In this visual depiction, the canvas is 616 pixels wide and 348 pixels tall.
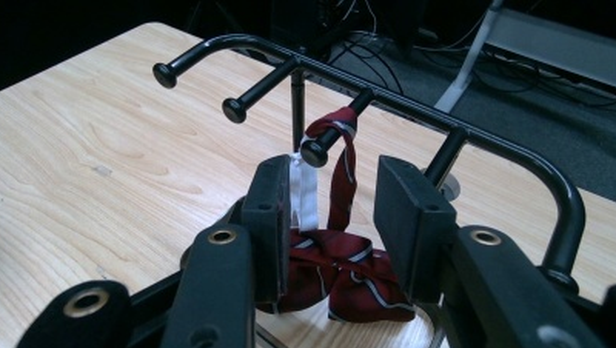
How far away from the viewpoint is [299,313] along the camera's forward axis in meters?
0.264

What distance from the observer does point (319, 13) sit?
5.253 ft

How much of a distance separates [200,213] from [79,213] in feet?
0.392

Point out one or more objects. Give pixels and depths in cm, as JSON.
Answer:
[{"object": "white label", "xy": [304, 193], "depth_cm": 18.5}]

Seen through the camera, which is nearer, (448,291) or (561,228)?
(448,291)

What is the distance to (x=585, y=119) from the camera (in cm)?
148.8

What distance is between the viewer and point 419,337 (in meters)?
0.256

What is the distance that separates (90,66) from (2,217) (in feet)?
0.861

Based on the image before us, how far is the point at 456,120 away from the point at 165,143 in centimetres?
34.1

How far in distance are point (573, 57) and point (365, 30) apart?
96.7 cm

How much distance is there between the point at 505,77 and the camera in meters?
1.676

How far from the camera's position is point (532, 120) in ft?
4.814

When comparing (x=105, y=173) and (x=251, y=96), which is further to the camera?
(x=105, y=173)

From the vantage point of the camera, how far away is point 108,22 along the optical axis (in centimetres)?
105.4

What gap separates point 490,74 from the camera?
168.3 centimetres

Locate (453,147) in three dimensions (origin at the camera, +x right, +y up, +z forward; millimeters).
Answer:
(59, 11, 137)

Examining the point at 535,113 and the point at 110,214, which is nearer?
the point at 110,214

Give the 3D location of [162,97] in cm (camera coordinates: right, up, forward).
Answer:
(-19.6, 10.3, 44.8)
